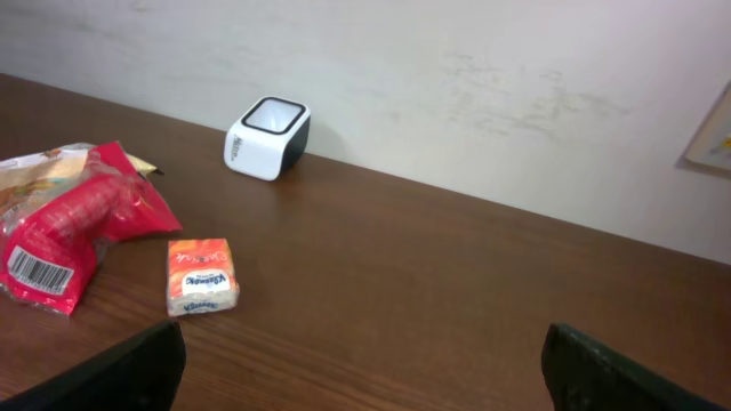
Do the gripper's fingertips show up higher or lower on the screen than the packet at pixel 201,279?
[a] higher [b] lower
b

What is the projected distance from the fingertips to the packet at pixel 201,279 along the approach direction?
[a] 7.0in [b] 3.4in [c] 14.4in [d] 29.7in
a

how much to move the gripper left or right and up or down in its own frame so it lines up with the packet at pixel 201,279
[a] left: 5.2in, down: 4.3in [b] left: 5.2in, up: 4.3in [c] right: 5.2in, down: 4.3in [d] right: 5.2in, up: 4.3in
a

